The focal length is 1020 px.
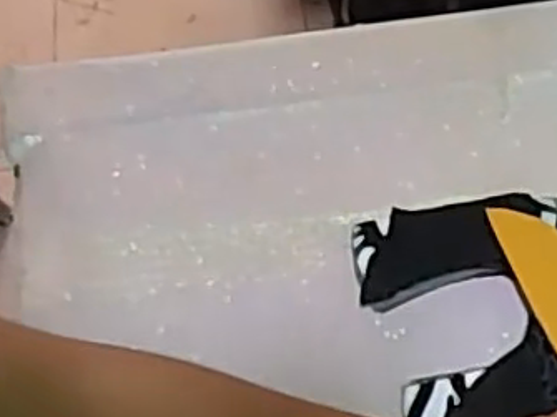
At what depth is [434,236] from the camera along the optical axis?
609 millimetres

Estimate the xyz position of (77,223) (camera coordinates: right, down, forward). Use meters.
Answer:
(-0.128, 0.010, 0.657)

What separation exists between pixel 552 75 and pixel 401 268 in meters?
0.18

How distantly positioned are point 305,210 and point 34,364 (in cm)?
30.3

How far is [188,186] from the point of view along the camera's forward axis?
2.166 feet

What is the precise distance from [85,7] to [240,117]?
1096 mm

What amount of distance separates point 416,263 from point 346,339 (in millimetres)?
62

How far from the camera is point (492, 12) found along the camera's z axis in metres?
0.69

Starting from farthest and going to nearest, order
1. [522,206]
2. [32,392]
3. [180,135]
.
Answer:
1. [180,135]
2. [522,206]
3. [32,392]

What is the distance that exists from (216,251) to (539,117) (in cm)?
22.7

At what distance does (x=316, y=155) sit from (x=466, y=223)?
4.37 inches

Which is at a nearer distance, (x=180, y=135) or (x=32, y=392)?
(x=32, y=392)

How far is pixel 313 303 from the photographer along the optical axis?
61.9cm

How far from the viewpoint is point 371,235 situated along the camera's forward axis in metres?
0.62

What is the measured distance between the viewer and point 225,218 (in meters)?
0.65

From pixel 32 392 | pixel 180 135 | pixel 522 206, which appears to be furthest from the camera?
pixel 180 135

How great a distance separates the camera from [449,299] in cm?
60.8

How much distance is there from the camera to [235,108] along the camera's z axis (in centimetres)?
67.7

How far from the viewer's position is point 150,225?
65.2 cm

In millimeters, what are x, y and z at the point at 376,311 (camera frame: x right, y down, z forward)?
(59, 62, 607)

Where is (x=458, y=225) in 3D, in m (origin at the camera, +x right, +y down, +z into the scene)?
(0.109, 0.010, 0.609)

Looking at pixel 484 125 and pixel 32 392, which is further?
pixel 484 125
